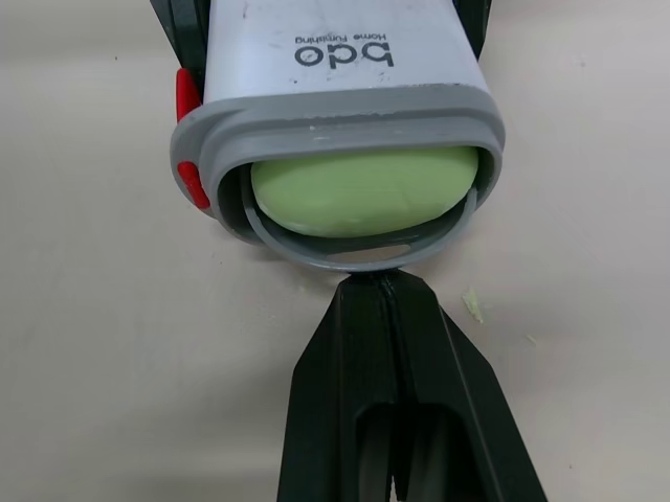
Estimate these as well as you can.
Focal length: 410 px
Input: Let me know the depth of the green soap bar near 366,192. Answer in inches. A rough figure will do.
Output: 3 inches
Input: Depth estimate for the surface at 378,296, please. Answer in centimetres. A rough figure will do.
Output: 8 centimetres
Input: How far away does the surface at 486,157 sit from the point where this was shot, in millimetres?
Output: 86 millimetres
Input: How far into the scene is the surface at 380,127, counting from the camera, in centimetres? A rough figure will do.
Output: 8 centimetres
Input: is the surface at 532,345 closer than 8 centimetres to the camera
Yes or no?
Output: no
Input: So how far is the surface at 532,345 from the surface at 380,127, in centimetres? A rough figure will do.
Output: 7 centimetres
